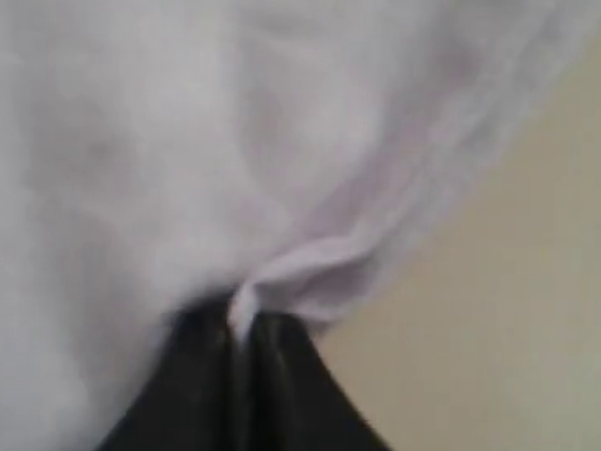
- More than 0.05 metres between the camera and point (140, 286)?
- Yep.
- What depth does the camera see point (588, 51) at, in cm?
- Roughly 13.6 centimetres.
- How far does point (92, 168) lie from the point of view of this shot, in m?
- Roughly 0.113 metres.
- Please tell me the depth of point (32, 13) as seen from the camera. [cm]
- Roughly 10.4 centimetres.
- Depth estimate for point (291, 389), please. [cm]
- Roughly 9.4 centimetres.
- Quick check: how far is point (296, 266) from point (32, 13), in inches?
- Roughly 2.1 inches.
